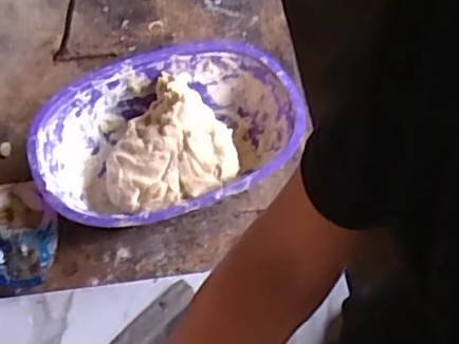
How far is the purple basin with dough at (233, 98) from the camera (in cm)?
75.8
